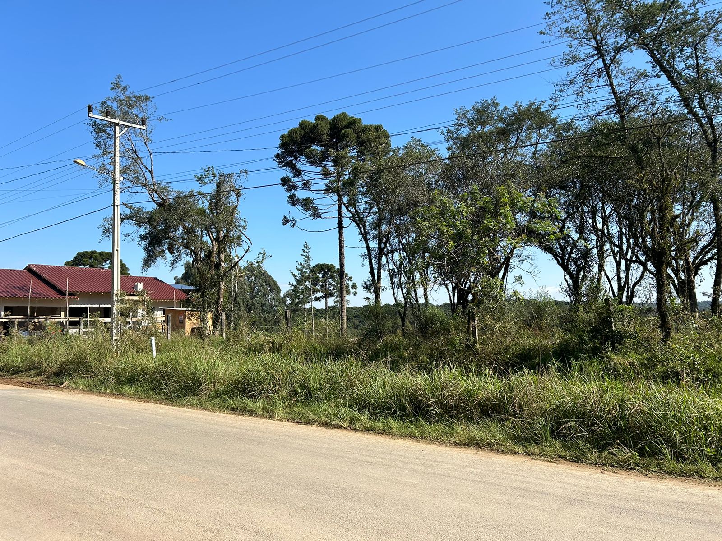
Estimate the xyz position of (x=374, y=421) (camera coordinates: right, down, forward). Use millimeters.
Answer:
(219, 2481, 7980)

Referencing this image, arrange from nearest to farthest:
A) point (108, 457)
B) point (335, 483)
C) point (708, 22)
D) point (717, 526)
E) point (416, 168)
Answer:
point (717, 526) < point (335, 483) < point (108, 457) < point (708, 22) < point (416, 168)

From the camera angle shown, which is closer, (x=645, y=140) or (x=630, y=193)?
(x=645, y=140)

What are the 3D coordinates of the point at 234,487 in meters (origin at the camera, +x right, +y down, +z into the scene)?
(-1.31, 2.25, 5.04)

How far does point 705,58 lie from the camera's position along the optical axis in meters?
13.7

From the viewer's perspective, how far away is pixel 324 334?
1386 cm

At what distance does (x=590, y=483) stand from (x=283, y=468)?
3393 mm

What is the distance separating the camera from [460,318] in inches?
464

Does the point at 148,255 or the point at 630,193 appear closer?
the point at 630,193

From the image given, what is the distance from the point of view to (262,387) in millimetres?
10016

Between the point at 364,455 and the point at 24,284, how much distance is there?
3492 cm

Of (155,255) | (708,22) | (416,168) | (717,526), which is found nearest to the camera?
(717,526)

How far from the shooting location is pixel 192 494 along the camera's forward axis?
4852mm

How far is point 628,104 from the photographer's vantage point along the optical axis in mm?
13469

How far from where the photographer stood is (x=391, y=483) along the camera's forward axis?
517 centimetres

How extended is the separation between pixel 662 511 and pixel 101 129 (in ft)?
91.3

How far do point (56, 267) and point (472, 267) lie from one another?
119 ft

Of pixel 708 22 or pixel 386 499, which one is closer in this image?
pixel 386 499

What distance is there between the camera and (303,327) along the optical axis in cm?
1449

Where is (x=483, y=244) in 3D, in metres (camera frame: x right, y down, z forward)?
(2.60, -0.56, 10.36)

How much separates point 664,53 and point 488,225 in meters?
8.30

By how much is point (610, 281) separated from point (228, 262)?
20.7 meters

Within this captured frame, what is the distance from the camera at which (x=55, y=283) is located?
112 feet
